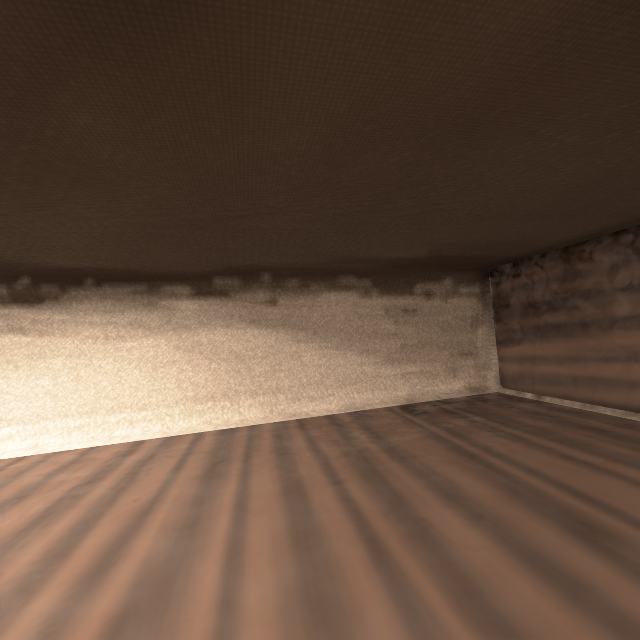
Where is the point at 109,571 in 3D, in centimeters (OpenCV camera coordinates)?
(-14.7, 17.6, 22.1)

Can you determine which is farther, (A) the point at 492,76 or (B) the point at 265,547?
(B) the point at 265,547

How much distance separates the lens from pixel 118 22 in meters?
0.122

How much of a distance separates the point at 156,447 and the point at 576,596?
0.507 m

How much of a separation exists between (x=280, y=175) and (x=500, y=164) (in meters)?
0.177

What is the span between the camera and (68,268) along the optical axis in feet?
1.528

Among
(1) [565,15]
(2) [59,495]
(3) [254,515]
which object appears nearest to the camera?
(1) [565,15]

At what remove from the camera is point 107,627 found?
0.176m

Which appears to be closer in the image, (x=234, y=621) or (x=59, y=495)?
(x=234, y=621)

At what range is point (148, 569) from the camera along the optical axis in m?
0.220

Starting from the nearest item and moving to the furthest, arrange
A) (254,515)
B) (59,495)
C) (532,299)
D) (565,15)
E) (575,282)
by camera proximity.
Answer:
(565,15) < (254,515) < (59,495) < (575,282) < (532,299)

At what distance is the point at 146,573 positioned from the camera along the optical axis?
0.216m

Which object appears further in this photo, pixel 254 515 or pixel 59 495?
pixel 59 495

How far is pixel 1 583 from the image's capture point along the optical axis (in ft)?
0.713

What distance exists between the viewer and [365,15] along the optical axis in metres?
0.127

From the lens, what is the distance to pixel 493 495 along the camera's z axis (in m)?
0.281

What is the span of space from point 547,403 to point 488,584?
49.4 centimetres

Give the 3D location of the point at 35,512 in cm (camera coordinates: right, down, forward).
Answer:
(-28.2, 19.1, 31.3)

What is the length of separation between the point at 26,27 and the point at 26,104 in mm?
51

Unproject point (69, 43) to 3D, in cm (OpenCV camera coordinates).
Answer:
(-10.2, -11.3, 12.9)

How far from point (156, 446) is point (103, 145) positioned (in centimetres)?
44.5

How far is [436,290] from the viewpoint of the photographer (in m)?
0.733

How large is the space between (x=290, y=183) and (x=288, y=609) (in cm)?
28.8
